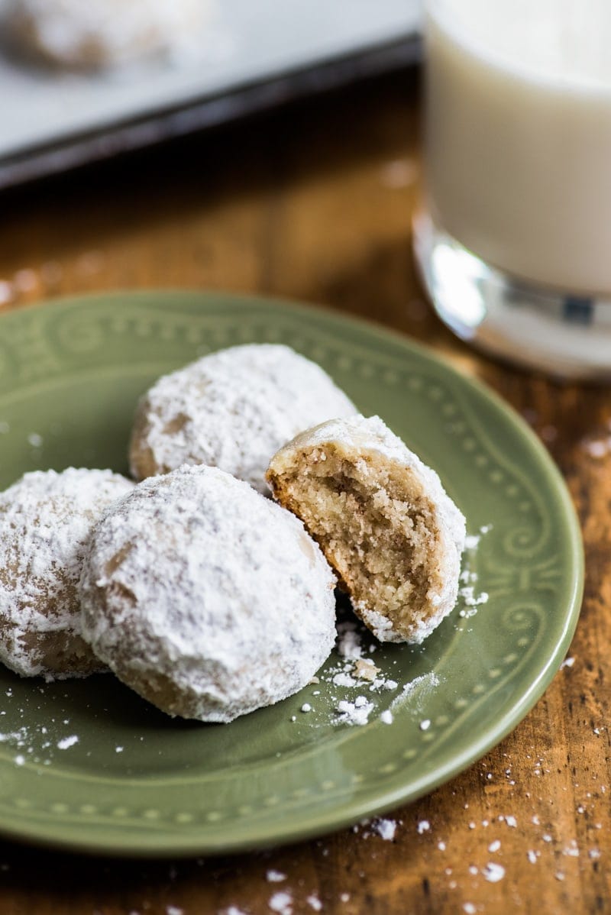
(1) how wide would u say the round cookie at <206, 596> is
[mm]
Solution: 40 millimeters
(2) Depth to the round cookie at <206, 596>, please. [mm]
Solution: 253 millimeters
